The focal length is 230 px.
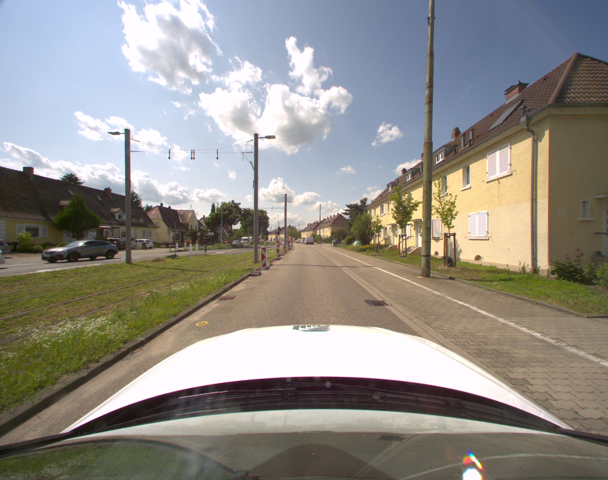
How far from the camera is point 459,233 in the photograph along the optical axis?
549 inches

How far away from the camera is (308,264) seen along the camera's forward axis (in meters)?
13.6

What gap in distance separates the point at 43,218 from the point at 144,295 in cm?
3218

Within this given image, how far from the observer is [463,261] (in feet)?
43.1

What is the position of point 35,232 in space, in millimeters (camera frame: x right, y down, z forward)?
(-31169, -673, 26010)

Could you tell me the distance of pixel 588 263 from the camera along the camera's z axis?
291 inches

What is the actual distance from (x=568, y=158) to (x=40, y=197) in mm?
46862

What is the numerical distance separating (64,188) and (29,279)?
33.7 metres

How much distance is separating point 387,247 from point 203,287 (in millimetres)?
21577

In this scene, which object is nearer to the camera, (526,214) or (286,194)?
(526,214)

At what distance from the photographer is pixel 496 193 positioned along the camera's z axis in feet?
36.7

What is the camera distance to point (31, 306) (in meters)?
5.72

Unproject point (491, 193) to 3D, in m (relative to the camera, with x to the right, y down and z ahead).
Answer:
(9.27, -2.25, 11.52)

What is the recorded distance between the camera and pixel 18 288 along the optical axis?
25.9 feet

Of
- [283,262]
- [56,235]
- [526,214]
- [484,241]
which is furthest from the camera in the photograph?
[56,235]

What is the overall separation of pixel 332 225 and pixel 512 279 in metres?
69.3

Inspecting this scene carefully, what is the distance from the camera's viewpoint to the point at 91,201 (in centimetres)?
3512

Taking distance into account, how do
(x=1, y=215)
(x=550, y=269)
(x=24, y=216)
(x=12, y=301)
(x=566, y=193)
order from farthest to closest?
(x=24, y=216), (x=1, y=215), (x=566, y=193), (x=550, y=269), (x=12, y=301)

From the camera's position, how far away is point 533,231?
920 centimetres

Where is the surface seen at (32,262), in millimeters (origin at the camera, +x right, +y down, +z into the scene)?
(-20427, 1725, 16858)

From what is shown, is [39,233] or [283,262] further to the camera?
[39,233]

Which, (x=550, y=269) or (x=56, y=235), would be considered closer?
(x=550, y=269)

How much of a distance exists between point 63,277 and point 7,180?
2946cm
